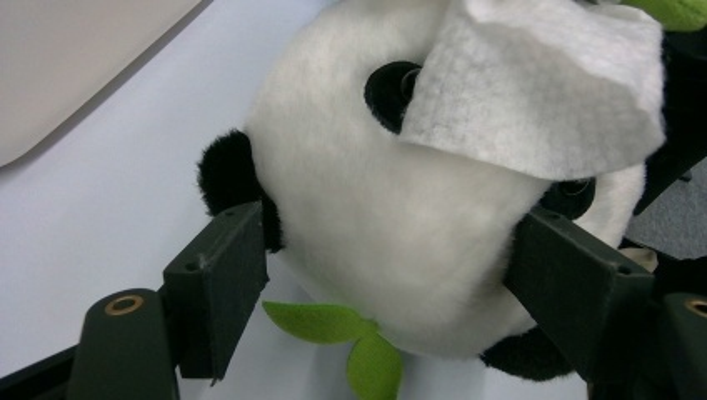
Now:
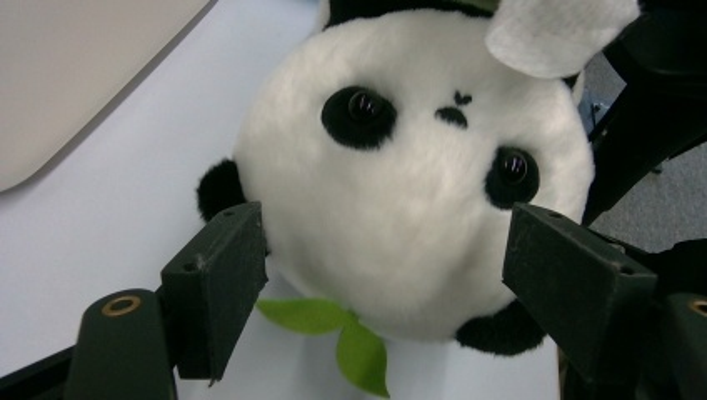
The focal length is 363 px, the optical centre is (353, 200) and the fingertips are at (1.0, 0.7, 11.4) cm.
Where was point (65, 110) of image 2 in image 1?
[67, 84]
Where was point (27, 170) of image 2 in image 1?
[26, 145]
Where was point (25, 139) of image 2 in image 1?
[23, 110]
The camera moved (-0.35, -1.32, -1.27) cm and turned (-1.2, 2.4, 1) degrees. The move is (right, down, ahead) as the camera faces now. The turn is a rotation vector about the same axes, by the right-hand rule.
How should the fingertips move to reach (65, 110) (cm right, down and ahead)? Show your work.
Same point in image 1: (67, 84)
Lens distortion: small
With the camera's turn undone = (67, 84) rotated by (1.2, -2.4, -1) degrees = (37, 77)
Parallax in y = 77 - 110 = -33 px
Pixels from centre = 77 - 200 = -123 px
Depth = (focal length × move down - pixels from centre × move ahead) / parallax = (363 × (-1.32) - (-123) × (-1.27)) / (-33) = (-479.16 - 156.21) / (-33) = -635.37 / (-33) = 19.3 cm
Right of the camera ≈ -15.5 cm
Down from the camera ≈ -4.8 cm
Offset = (right, down, depth) - fingertips = (-15.5, -4.8, 19.3) - (1.0, 0.7, 11.4) = (-16.5, -5.5, 7.9) cm
Would closing now pinch that exact spot? no
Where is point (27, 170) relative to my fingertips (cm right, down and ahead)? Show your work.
Same point in image 1: (26, 145)
Lens distortion: small
With the camera's turn undone = (26, 145) rotated by (1.2, -2.4, -1) degrees = (-5, 141)
Parallax in x = -5 - 27 = -32 px
Pixels from centre = -5 - 353 = -358 px
Depth = (focal length × move right - pixels from centre × move ahead) / parallax = (363 × (-0.35) - (-358) × (-1.27)) / (-32) = (-127.05 - 454.66) / (-32) = -581.71 / (-32) = 18.2 cm
Right of the camera ≈ -16.5 cm
Down from the camera ≈ -1.5 cm
Offset = (right, down, depth) - fingertips = (-16.5, -1.5, 18.2) - (1.0, 0.7, 11.4) = (-17.5, -2.2, 6.8) cm
Would closing now pinch that exact spot? no
